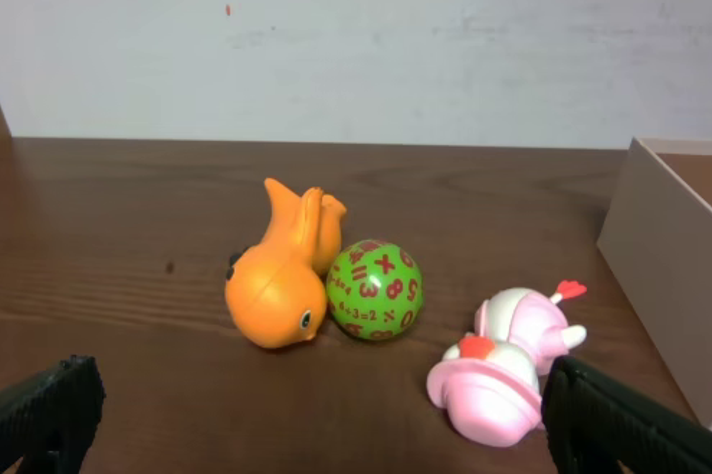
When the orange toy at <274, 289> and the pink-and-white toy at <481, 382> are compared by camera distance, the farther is the orange toy.
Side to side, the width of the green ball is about six centimetres.
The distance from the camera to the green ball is thirty centimetres.
